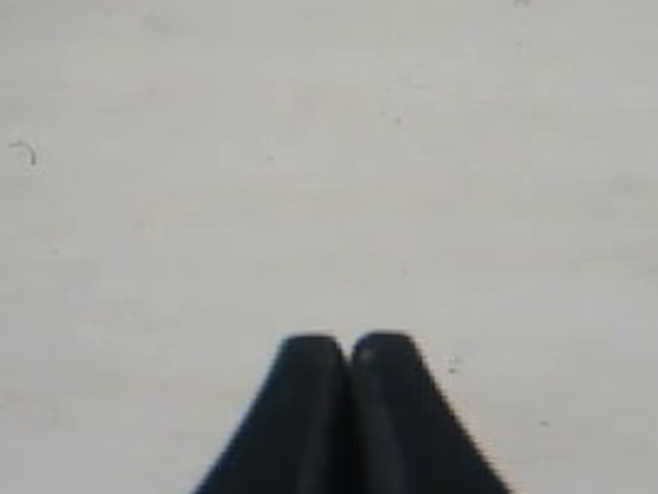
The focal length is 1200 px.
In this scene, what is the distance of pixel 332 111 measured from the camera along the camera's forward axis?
0.453 metres

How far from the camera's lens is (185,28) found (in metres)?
0.507

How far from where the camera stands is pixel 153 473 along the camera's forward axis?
336 mm

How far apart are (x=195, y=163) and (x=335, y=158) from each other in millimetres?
51

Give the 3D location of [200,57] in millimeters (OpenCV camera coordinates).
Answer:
(-53, -77, 490)

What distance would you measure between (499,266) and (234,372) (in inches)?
3.55

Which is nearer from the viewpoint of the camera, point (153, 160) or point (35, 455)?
point (35, 455)

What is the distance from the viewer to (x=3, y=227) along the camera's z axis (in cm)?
41.9

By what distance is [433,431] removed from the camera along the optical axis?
98 mm

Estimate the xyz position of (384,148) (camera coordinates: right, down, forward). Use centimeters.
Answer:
(2.0, -3.5, 43.3)

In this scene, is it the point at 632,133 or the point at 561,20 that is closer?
the point at 632,133

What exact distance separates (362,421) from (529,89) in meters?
0.368

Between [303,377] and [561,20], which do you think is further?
[561,20]

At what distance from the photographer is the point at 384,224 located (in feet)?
1.324

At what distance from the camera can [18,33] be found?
51.6cm

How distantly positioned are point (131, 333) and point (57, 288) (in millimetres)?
35

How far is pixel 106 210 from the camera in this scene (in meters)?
0.421

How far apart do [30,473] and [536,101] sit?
0.223 m

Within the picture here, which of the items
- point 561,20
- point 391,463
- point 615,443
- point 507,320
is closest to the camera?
point 391,463

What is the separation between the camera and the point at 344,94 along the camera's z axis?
18.11 inches

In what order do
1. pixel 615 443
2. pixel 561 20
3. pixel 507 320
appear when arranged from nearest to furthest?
pixel 615 443
pixel 507 320
pixel 561 20

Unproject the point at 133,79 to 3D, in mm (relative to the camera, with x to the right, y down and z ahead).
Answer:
(-79, -67, 482)

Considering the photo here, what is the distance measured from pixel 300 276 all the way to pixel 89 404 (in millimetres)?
76
